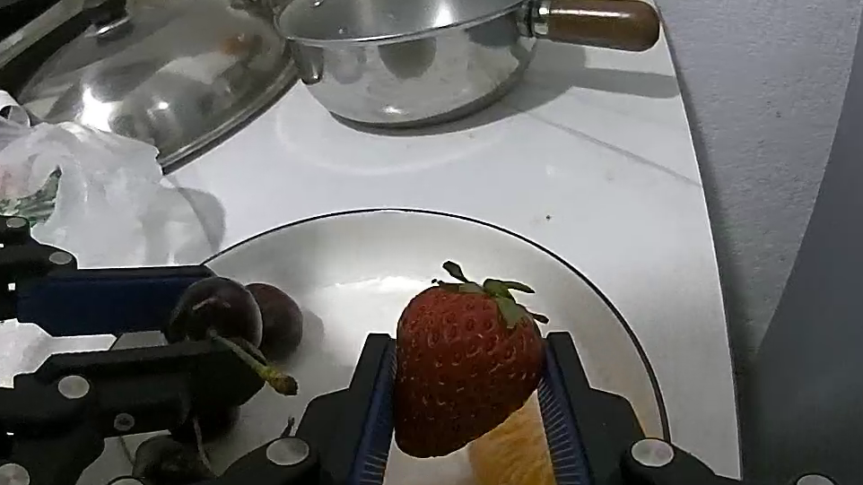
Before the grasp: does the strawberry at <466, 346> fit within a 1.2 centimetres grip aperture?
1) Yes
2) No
2

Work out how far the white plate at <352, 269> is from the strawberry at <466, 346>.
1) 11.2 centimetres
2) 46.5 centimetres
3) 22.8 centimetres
1

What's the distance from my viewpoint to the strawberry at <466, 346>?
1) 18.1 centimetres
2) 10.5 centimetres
2

